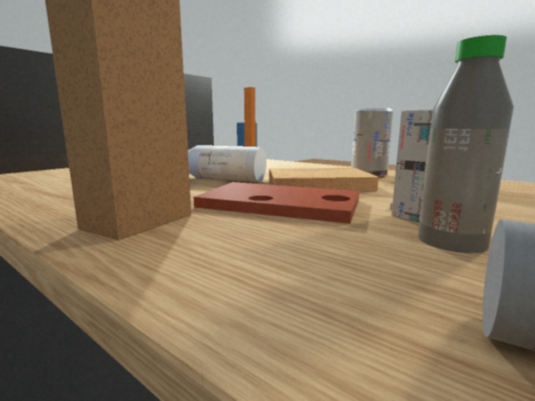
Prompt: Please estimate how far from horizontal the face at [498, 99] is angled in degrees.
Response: 67°

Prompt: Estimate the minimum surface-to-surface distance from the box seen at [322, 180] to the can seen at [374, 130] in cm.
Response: 3 cm

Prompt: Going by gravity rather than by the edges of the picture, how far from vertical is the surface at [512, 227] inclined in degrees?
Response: 78°

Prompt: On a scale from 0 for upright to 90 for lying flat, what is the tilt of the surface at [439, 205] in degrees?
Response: 0°

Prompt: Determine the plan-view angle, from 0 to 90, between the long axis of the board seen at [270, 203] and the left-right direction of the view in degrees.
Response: 20°

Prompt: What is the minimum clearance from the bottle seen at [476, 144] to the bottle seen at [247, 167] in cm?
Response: 28 cm

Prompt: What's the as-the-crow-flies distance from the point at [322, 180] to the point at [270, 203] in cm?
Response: 14 cm

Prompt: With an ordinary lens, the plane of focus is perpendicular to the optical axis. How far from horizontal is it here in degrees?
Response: 77°

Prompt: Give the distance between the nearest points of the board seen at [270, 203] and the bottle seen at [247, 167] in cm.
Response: 5 cm

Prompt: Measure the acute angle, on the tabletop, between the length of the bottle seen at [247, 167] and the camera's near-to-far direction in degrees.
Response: 71°

